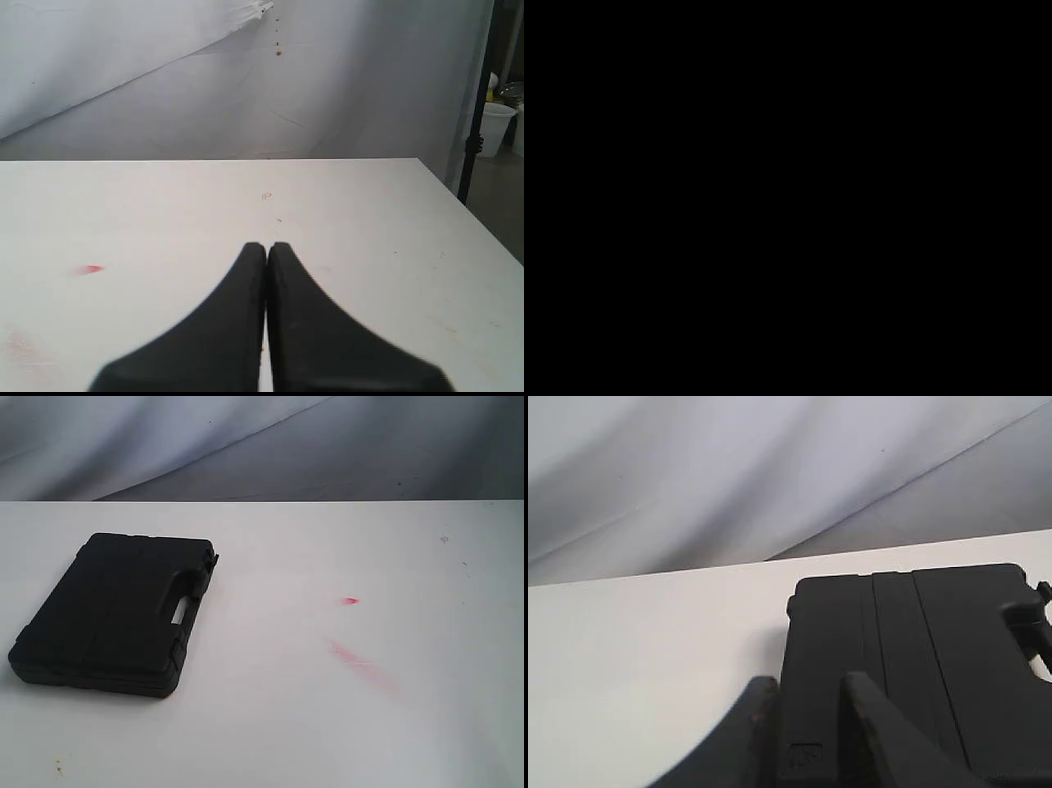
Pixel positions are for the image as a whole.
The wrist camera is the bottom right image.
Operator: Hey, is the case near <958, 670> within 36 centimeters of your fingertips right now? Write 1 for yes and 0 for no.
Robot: 1
